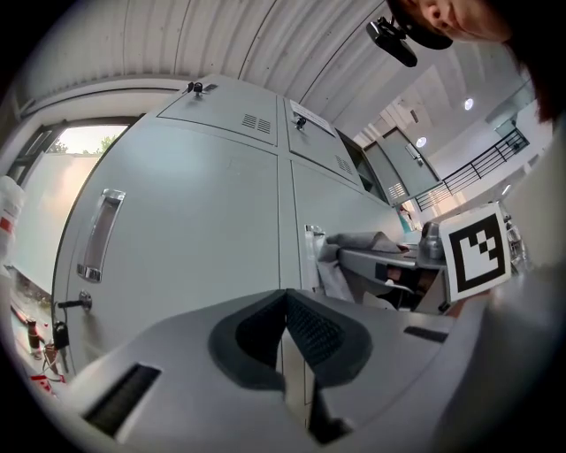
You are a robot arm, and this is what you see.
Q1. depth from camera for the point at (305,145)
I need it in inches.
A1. 12.5 inches

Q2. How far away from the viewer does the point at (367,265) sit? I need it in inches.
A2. 5.7 inches

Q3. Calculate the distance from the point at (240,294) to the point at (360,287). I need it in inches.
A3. 6.7 inches

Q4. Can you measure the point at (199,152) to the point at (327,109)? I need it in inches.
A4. 68.9 inches

